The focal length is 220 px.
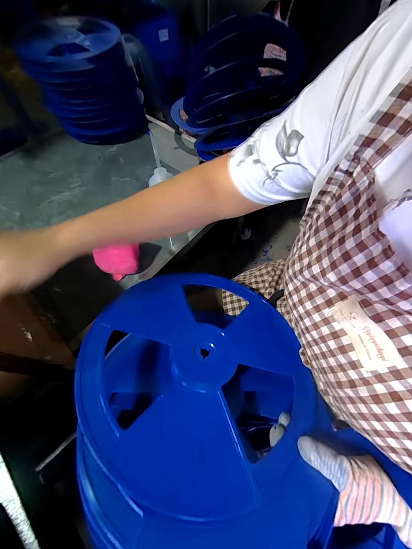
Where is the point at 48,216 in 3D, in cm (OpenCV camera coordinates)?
(-49.9, -18.6, 71.1)

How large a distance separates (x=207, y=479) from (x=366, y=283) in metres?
0.243

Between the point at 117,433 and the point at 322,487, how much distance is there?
0.732 feet

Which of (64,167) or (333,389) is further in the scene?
(64,167)

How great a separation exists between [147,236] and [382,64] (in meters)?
0.275

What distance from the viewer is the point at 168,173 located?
56.7 cm

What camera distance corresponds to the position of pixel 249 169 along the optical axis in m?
0.253

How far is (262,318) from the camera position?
0.386m

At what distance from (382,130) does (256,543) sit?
13.93 inches

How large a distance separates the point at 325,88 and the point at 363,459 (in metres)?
0.372

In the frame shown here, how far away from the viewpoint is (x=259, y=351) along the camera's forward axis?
345 millimetres

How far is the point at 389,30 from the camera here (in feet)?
0.492

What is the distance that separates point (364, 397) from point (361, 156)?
20.7cm

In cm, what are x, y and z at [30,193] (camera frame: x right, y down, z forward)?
(-59.9, -27.5, 76.2)

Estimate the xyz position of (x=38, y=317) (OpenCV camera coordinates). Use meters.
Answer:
(-0.367, 0.094, 0.490)

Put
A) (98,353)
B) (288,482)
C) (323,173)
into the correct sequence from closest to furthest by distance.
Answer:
1. (323,173)
2. (288,482)
3. (98,353)

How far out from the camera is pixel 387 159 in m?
0.162

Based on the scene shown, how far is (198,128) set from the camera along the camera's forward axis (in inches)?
30.49

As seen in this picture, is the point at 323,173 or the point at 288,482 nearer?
the point at 323,173

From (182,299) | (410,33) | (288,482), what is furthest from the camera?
(182,299)

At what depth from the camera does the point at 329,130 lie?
0.187 metres

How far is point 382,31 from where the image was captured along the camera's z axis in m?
0.153

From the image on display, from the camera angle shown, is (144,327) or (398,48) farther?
(144,327)
